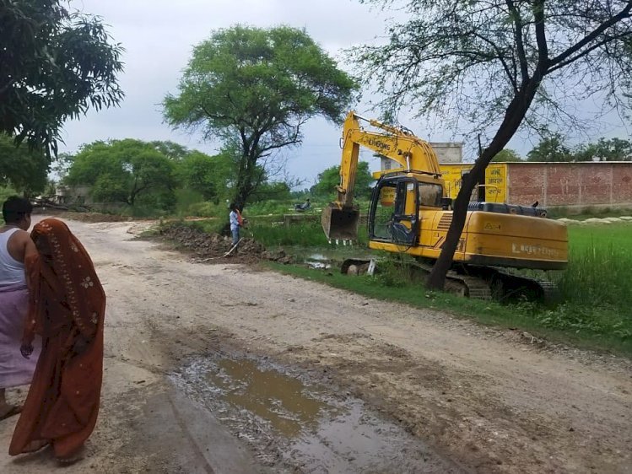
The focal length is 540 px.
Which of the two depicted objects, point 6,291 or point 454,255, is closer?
point 6,291

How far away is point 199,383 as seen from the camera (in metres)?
5.51

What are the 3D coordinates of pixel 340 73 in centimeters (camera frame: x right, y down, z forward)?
(97, -650, 2156)

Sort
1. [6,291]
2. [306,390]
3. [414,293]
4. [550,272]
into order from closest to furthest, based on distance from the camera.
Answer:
[6,291]
[306,390]
[414,293]
[550,272]

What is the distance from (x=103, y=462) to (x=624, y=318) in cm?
752

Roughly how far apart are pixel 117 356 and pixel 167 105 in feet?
56.9

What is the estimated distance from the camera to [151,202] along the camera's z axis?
4698 centimetres

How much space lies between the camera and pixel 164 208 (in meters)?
45.9

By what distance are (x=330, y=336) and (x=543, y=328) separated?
9.83ft

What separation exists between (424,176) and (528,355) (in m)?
6.57

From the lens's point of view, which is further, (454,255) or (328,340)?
(454,255)

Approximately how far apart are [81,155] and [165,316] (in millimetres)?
44741

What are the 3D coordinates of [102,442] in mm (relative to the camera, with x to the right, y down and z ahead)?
(-1640, 1578, 4162)

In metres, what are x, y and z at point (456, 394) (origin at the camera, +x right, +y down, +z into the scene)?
(1.29, 1.45, 5.00)

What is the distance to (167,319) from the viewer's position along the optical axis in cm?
838

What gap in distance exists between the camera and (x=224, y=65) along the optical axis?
799 inches

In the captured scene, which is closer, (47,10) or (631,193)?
(47,10)

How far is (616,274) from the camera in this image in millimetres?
10612

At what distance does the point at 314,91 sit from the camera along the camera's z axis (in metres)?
21.8

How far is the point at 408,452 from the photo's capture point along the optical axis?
12.8 feet

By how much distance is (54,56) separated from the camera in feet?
17.6

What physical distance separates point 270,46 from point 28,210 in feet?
62.2

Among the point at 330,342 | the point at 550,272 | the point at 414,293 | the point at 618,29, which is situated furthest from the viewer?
the point at 550,272
